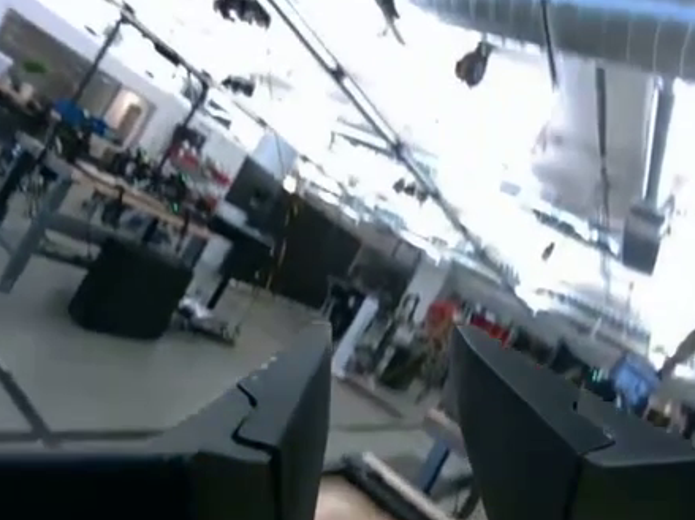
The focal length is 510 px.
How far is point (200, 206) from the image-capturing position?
3843 millimetres

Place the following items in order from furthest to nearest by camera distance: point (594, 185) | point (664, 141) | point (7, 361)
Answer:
point (594, 185)
point (664, 141)
point (7, 361)

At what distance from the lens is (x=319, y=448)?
88 mm

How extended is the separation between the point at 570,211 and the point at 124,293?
3.565 meters

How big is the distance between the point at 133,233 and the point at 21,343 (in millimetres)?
1252

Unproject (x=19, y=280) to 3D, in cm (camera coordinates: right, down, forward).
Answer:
(-209.6, 13.2, 327.8)

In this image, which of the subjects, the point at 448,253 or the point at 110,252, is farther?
the point at 448,253

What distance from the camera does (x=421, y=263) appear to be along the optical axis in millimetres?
4848

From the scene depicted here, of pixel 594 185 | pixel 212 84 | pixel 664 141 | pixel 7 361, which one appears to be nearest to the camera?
pixel 7 361

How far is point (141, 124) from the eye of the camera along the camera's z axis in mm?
4354

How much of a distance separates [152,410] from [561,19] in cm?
271.0

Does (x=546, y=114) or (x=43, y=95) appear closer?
(x=546, y=114)

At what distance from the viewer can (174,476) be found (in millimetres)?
35

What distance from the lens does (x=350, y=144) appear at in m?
4.696

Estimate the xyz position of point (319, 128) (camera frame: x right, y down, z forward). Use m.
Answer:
(-0.257, -1.187, 4.642)

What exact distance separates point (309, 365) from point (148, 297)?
11.617 feet

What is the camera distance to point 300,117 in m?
4.601

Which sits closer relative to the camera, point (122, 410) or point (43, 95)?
point (122, 410)

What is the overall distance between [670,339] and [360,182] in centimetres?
295.3

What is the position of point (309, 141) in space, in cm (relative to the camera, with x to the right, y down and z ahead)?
(-34.3, -107.5, 465.3)

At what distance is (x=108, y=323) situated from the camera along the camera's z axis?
3.238 meters

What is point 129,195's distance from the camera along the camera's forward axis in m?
3.260

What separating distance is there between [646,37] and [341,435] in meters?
2.663
